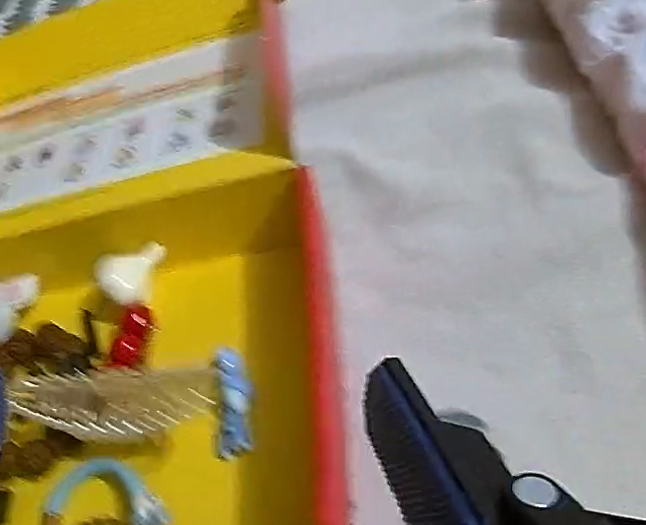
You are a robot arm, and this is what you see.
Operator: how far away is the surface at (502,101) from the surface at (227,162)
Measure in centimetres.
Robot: approx. 17.8 centimetres
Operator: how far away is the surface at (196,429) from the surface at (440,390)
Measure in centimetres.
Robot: approx. 11.3 centimetres
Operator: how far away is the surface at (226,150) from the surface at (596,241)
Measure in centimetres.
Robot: approx. 20.5 centimetres
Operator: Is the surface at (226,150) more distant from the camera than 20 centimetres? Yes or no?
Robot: yes
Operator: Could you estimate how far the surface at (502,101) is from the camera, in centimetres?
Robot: approx. 36.4 centimetres
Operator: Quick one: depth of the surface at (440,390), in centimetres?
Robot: approx. 26.8 centimetres
